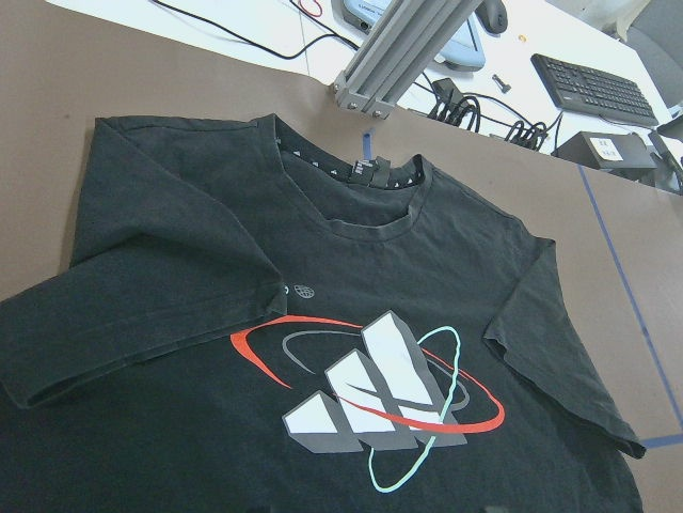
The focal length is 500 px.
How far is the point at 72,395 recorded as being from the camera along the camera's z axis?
0.30m

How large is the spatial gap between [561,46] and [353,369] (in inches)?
45.43

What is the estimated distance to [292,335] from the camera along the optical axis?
390 millimetres

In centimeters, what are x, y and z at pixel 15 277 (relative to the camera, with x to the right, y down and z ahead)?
(-20.8, 1.1, 31.5)

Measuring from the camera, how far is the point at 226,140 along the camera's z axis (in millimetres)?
439

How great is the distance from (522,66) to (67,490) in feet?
3.59

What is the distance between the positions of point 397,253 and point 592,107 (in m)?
0.88

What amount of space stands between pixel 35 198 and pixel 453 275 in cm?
37.0

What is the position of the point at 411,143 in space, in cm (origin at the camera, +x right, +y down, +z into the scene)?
(8.0, -13.4, 57.5)

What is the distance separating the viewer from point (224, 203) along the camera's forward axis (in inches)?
16.27

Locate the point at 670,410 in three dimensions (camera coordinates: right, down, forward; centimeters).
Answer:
(39.4, 18.1, 59.1)

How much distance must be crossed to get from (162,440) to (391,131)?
40.0 cm

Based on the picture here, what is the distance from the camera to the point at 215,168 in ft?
1.39

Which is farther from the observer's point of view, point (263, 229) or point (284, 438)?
point (263, 229)

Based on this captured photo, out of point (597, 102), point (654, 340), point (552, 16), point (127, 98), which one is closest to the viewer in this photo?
point (127, 98)

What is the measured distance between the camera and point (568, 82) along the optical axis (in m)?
1.10

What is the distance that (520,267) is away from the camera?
1.864 ft

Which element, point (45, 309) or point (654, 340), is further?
point (654, 340)

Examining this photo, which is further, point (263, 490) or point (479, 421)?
point (479, 421)

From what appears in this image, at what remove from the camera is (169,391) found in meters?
0.33

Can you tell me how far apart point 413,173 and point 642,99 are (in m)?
1.07

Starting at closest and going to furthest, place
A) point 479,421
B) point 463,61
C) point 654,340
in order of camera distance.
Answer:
1. point 479,421
2. point 654,340
3. point 463,61

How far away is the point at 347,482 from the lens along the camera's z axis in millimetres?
359
